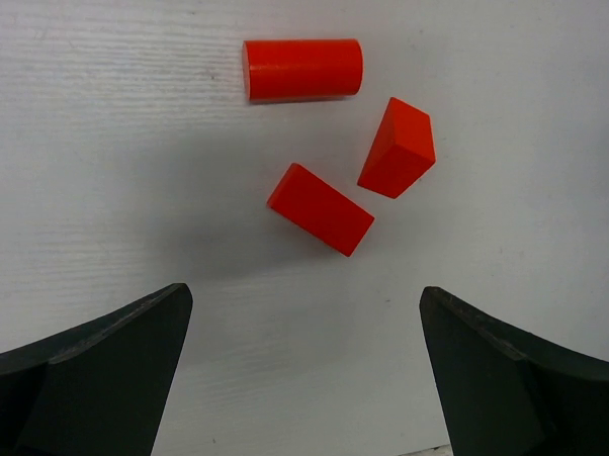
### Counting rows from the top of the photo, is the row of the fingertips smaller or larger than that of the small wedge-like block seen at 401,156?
larger

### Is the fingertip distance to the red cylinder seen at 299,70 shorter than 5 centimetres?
no

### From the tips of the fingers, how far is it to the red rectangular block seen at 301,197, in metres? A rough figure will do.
approx. 0.06 metres

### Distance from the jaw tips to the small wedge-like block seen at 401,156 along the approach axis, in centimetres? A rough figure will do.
approx. 7 centimetres

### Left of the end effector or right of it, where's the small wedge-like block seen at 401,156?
right

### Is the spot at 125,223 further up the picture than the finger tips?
yes

